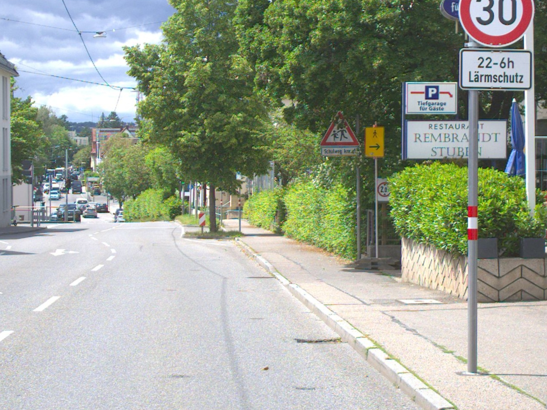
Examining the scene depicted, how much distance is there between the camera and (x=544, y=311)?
18.4m

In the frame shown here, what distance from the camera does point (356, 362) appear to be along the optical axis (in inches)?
558

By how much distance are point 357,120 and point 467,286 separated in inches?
410

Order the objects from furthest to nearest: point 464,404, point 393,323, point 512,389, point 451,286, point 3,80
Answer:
point 3,80 > point 451,286 > point 393,323 > point 512,389 > point 464,404

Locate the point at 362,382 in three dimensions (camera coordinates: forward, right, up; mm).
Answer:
(12606, 760, -1507)

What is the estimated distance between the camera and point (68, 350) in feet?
48.7

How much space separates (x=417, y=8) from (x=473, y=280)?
812 centimetres

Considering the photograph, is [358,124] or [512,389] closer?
[512,389]

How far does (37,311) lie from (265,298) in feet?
15.6

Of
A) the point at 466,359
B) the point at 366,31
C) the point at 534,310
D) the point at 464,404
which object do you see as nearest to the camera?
the point at 464,404

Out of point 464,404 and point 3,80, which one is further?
point 3,80

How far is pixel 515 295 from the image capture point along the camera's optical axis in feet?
63.8

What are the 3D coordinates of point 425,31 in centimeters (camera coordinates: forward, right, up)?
(2826, 289, 329)

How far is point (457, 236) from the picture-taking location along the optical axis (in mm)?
20722

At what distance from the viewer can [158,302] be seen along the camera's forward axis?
2201 centimetres

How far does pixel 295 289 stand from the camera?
84.1 ft

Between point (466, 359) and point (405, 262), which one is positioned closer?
point (466, 359)

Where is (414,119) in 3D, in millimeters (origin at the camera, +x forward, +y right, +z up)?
(30309, 2893, 1748)

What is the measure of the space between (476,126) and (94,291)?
7.30 m

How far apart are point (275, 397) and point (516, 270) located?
28.0 ft

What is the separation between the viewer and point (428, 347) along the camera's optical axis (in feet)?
47.4

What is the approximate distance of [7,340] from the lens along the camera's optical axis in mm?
15562

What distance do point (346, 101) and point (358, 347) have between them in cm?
1681
